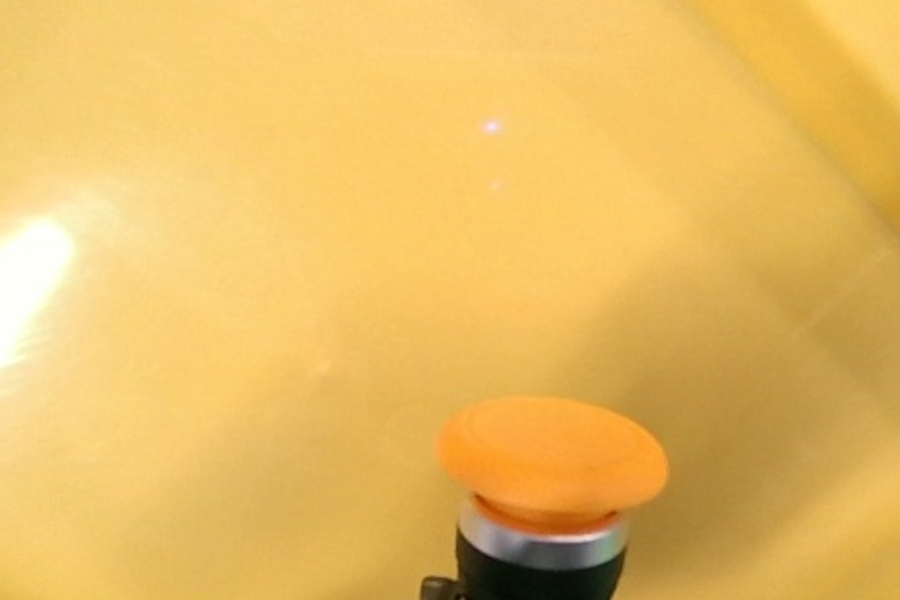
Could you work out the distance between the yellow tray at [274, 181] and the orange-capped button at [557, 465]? ~91 millimetres
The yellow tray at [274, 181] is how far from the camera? ~166 millimetres
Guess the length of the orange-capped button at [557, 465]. ~37 millimetres
